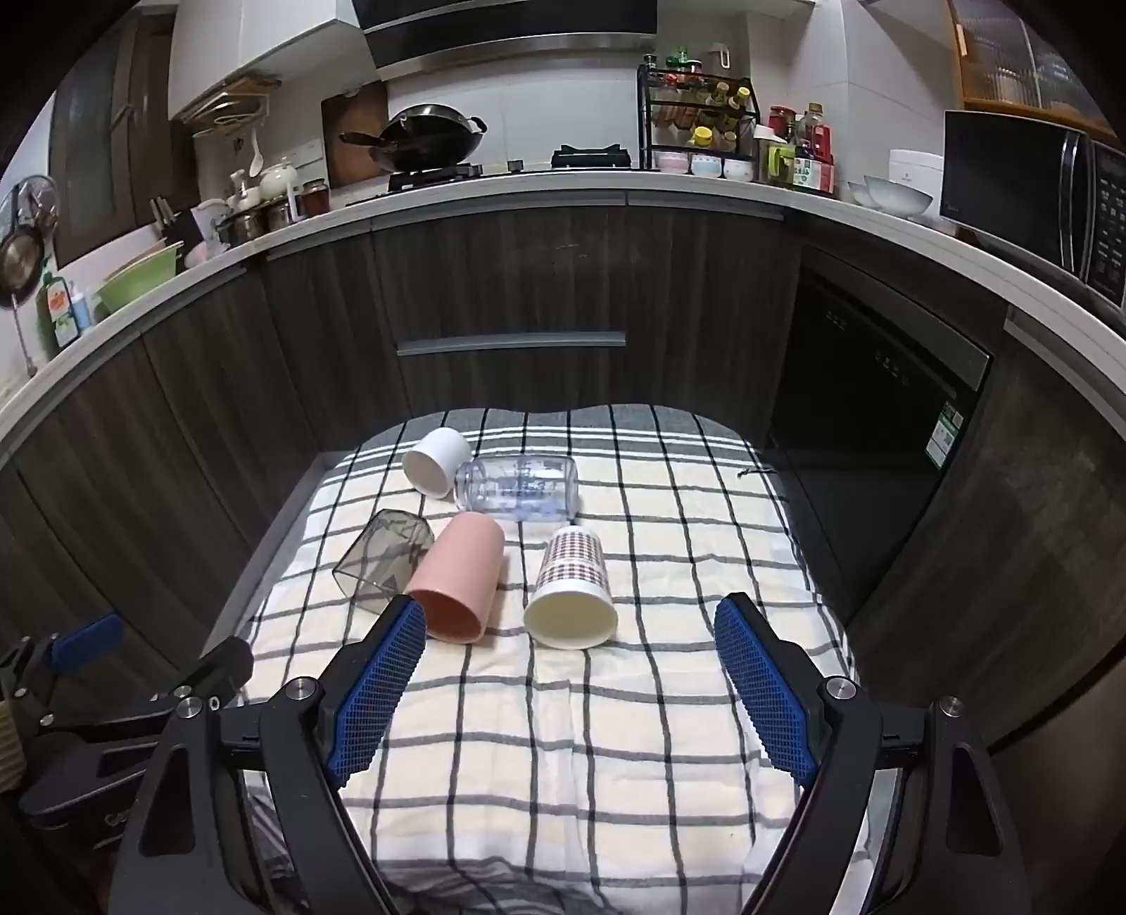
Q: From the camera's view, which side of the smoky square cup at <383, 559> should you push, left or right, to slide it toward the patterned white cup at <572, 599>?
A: Left.
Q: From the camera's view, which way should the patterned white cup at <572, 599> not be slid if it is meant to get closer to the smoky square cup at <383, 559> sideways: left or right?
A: Right.
